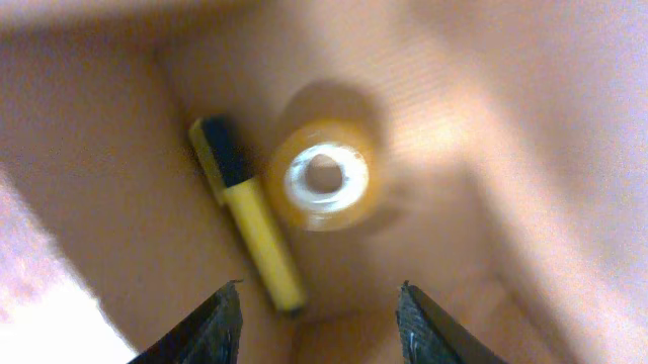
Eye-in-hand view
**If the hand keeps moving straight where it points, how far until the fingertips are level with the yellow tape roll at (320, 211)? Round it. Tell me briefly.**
8 cm or so.

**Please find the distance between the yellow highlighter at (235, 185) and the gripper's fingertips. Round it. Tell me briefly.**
The gap is 9 cm.

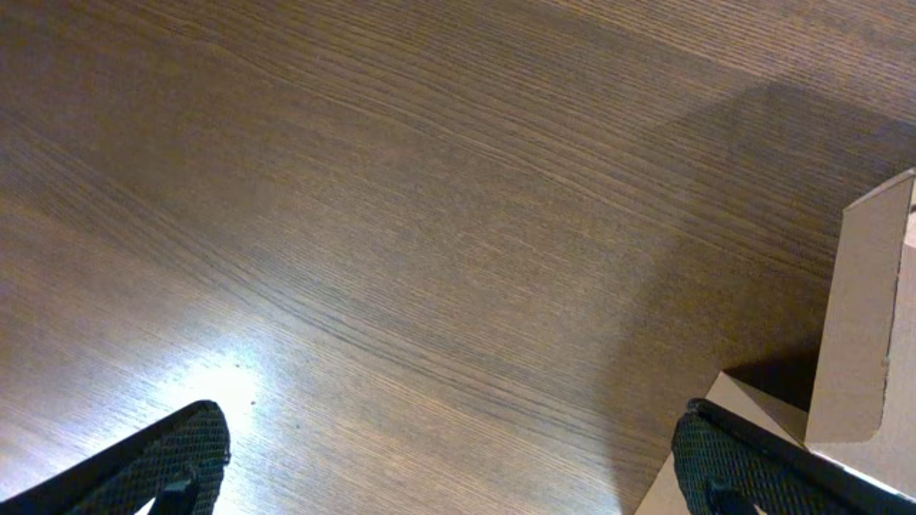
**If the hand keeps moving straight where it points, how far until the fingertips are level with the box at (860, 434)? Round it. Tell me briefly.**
6 cm or so.

